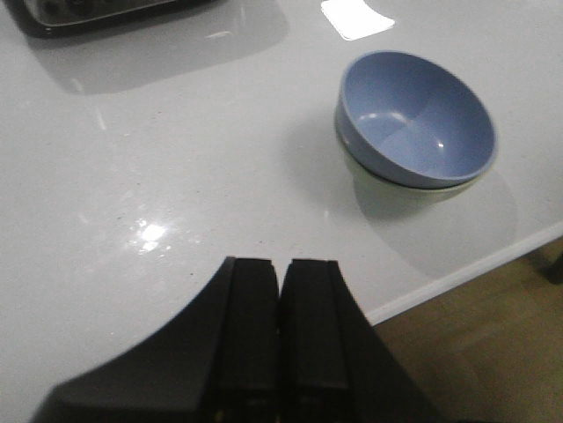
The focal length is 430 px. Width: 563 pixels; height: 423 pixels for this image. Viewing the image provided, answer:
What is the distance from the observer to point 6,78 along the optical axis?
0.477 m

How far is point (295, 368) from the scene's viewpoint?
0.251 feet

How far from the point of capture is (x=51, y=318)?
12.98 inches

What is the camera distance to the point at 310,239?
1.199 feet

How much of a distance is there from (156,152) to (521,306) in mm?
1074

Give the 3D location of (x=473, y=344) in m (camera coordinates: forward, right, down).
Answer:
(1.071, 0.471, 0.374)

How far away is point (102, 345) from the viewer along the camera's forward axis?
31.9cm

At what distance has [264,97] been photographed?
1.503 ft

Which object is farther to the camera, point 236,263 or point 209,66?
point 209,66

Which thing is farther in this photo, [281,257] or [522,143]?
[522,143]

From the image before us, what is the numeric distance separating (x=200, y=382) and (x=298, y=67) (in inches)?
17.75

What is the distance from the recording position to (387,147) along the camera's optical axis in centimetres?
39.2

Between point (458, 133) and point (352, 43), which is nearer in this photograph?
point (458, 133)

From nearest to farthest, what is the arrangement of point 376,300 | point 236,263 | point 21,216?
point 236,263 → point 376,300 → point 21,216

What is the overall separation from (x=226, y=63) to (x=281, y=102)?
0.283ft

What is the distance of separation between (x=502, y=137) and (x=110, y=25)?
444 mm

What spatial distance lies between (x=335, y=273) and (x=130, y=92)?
1.359 feet

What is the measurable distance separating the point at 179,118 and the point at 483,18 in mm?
385

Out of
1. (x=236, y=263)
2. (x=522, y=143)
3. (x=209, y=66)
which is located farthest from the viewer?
(x=209, y=66)

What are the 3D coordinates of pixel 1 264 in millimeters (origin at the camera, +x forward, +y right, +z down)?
(354, -228, 59)

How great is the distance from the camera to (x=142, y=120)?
1.446 feet

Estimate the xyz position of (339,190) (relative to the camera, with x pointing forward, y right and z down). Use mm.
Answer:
(392, 52, -1)

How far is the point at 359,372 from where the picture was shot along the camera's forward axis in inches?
2.94
